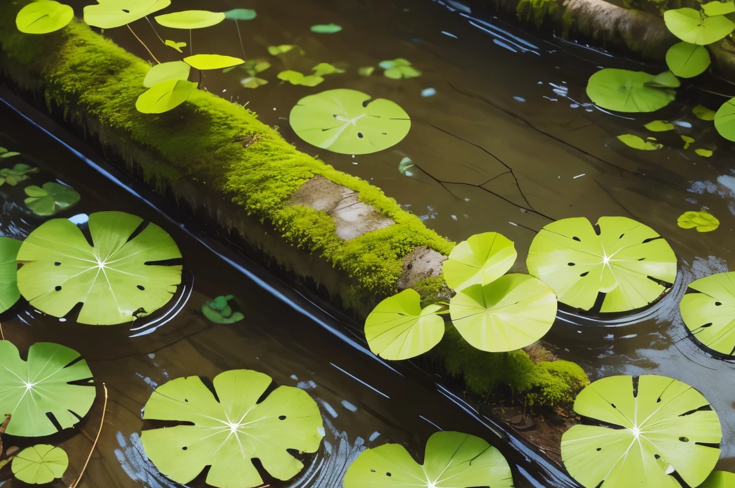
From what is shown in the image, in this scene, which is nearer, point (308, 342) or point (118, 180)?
point (308, 342)

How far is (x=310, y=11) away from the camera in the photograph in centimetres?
322

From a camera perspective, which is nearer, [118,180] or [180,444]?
[180,444]

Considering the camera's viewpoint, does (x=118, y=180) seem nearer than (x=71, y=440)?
No

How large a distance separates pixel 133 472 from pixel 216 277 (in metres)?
0.62

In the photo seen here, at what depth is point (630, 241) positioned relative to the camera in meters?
2.30

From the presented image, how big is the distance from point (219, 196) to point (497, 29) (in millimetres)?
1531

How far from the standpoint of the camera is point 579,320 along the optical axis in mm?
2239

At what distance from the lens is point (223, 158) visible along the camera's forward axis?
234cm

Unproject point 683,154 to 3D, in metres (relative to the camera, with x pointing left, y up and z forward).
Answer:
(-1.06, 0.30, 2.70)

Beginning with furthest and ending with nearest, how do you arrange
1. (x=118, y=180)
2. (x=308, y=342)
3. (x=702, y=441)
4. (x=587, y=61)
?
(x=587, y=61), (x=118, y=180), (x=308, y=342), (x=702, y=441)

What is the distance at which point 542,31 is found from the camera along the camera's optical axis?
10.4 ft

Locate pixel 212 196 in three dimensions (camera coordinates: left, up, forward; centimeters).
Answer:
(46, 14, 233)

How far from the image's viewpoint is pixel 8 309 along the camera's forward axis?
2219mm

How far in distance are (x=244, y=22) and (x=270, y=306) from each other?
1.40m

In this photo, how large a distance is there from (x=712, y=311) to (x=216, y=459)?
136cm

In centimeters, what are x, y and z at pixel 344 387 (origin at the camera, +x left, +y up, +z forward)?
(6, -38, 211)

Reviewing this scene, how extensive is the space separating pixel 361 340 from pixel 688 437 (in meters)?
0.84

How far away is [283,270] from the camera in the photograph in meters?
2.29

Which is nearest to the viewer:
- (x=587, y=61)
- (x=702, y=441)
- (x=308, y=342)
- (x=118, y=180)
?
(x=702, y=441)

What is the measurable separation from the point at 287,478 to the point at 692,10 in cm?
212

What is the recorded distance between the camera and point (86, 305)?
2.15 meters

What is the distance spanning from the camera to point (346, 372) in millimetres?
2143
